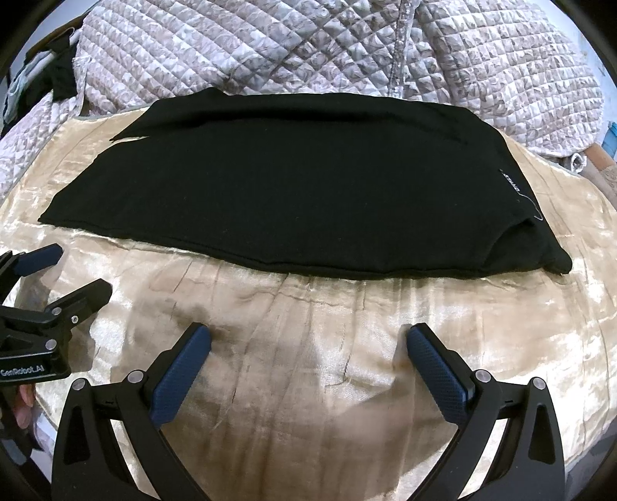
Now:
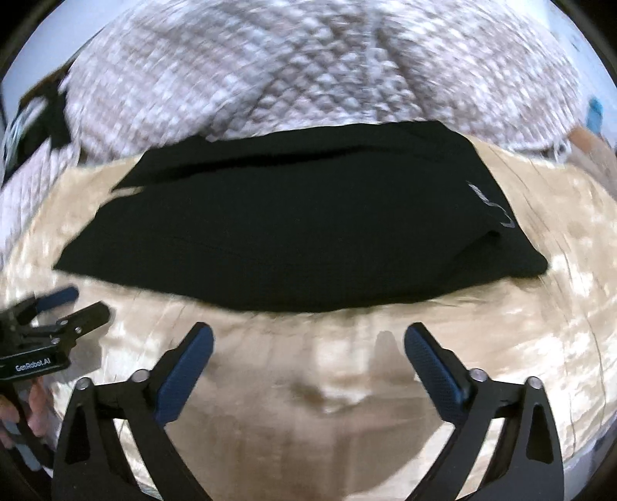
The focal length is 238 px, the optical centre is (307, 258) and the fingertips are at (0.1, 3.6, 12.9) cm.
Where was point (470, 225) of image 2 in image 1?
[503, 212]
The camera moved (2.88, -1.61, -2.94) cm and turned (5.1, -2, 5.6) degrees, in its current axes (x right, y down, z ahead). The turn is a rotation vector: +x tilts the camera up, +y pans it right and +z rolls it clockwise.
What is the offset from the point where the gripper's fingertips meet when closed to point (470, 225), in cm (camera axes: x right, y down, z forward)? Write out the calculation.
Match in image 1: (503, 212)
Lens distortion: too large to triangulate
Estimated depth ≈ 17.0 cm
Right of the camera ≈ 14.2 cm
Down from the camera ≈ -2.9 cm
From the fingertips = (right, down, depth) - fingertips = (14.2, -2.9, 17.0) - (0.1, 3.6, 12.9) = (14.1, -6.5, 4.1) cm
Is that point where the fingertips would close? no
